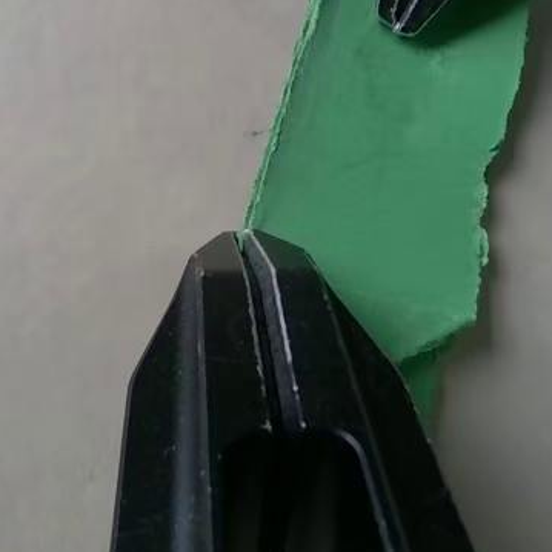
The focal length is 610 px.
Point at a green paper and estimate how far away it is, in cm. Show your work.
Location: (389, 120)
Edges: (267, 153), (486, 193)
Apparent size = sqrt((486 - 267)**2 + (193 - 153)**2) = 223 px
Physical size ~ 3.9 cm
Distance = focal length * physical size / apparent size = 610 * 3.9 / 223 = 10.7 cm
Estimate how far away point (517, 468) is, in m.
0.091
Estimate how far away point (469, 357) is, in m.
0.097
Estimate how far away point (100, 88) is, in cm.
12.2
